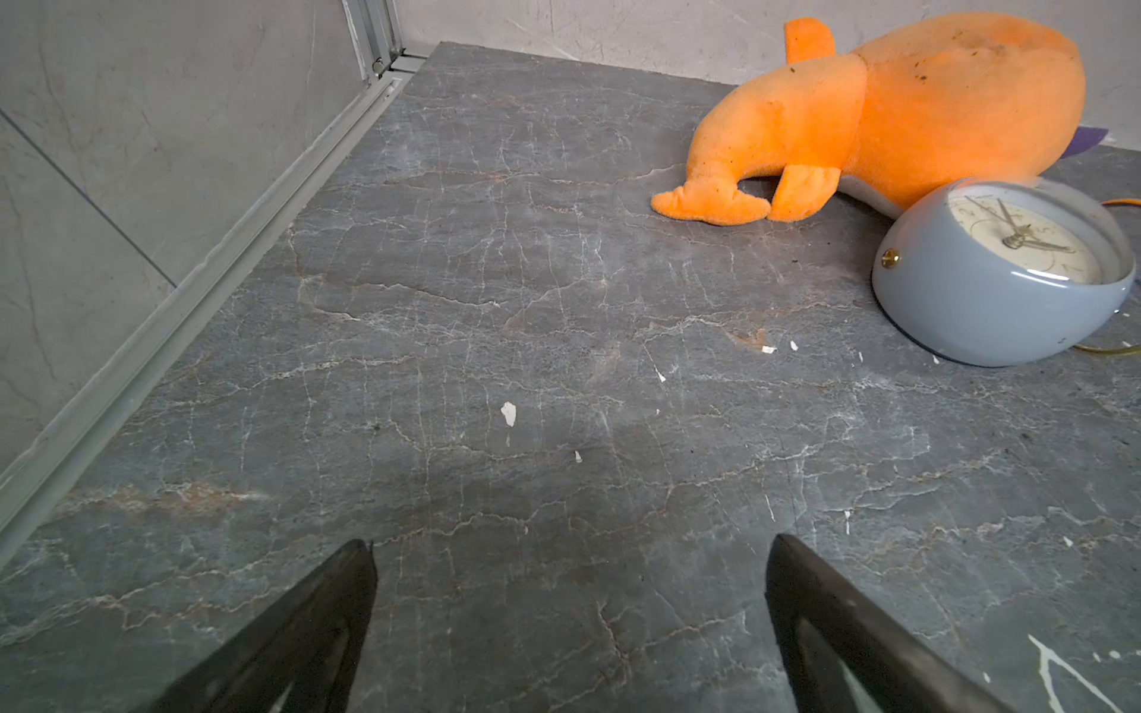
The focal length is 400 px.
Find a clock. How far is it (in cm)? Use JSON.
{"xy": [1004, 268], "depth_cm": 16.9}
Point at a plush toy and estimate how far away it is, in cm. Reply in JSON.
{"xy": [957, 97], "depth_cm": 20.3}
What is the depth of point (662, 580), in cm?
14.0
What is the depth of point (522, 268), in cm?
21.9
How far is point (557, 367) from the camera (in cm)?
18.6
